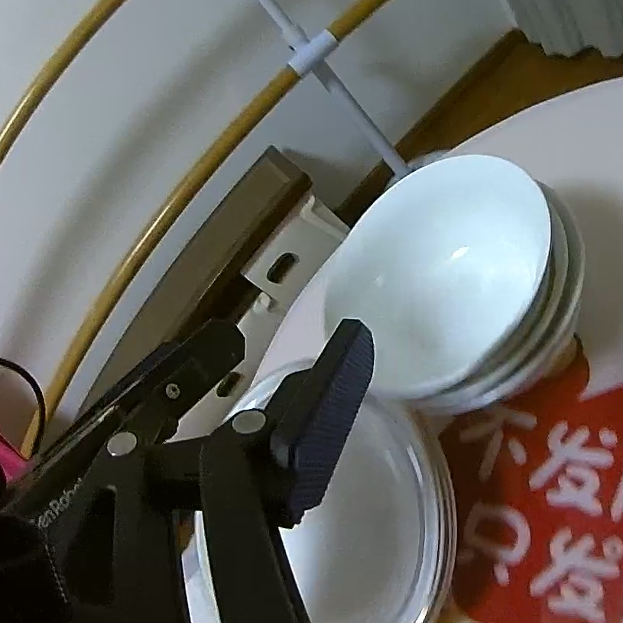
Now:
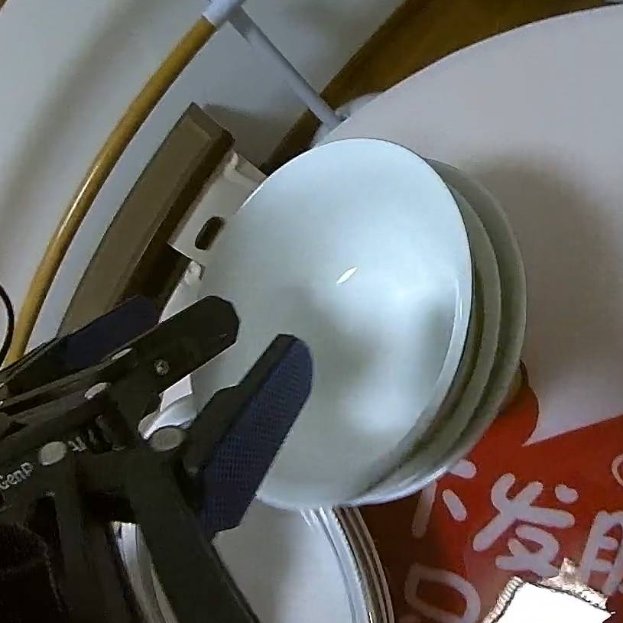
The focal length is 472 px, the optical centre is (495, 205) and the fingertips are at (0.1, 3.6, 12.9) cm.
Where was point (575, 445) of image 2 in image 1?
[618, 398]
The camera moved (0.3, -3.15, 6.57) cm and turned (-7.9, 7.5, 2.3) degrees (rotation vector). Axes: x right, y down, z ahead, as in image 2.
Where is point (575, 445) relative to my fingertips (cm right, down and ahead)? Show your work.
Match in image 1: (618, 398)
Lens distortion: large, but it mostly cancels out here
With the camera's turn undone = (618, 398) rotated by (7.9, -7.5, -2.3) degrees = (556, 318)
Disparity in y = 318 - 445 = -127 px
Pixels from centre = 318 - 205 = 113 px
Depth = (focal length * move down - pixels from centre * move ahead) / disparity = (472 * (-3.15) - 113 * 6.57) / (-127) = (-1486.8 - 742.41) / (-127) = -2229.21 / (-127) = 17.6 cm
Right of the camera ≈ 3.3 cm
Down from the camera ≈ 10.0 cm
From the fingertips = (right, down, depth) - fingertips = (3.3, 10.0, 17.6) - (0.1, 3.6, 12.9) = (3.2, 6.4, 4.7) cm
Between the fingers? no
